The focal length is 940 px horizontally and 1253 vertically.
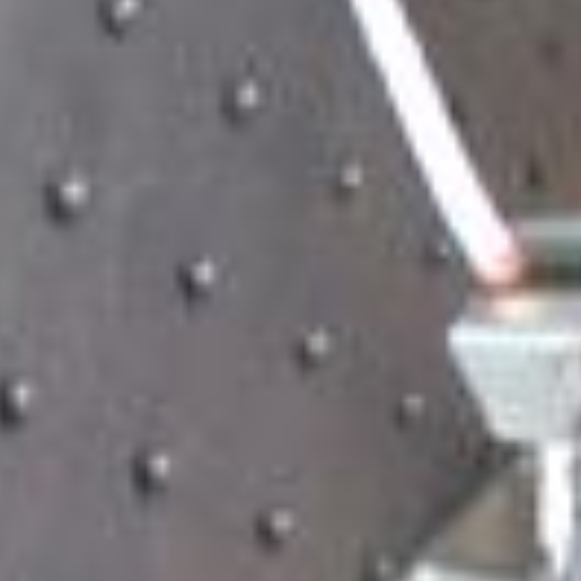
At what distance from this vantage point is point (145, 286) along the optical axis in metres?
0.148

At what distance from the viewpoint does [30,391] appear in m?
0.135

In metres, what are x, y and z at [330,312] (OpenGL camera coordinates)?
(0.007, -0.003, -0.169)

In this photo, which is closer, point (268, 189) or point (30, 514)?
point (30, 514)

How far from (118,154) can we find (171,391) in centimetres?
3.0

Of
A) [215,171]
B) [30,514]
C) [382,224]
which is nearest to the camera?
[30,514]

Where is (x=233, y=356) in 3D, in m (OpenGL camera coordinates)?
(-0.010, -0.008, -0.157)

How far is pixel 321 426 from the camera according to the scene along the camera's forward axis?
6.56 inches

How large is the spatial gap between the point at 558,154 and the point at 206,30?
3.70 inches

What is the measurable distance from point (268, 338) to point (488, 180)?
62 millimetres

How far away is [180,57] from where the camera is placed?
153 millimetres

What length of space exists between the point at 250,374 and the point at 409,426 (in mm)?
37

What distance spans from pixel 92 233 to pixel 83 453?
0.025 m

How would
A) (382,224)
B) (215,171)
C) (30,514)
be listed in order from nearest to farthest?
(30,514), (215,171), (382,224)

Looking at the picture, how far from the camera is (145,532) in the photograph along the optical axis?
14.5cm

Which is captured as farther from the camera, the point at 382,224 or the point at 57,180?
the point at 382,224

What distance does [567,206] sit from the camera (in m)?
0.211

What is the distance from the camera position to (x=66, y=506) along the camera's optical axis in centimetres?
13.8

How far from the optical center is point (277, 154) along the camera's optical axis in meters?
0.164

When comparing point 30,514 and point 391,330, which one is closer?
point 30,514

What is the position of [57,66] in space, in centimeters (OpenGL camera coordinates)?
(-3.6, 2.6, -14.1)

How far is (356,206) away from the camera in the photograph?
174mm

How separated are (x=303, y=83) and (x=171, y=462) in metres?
0.057
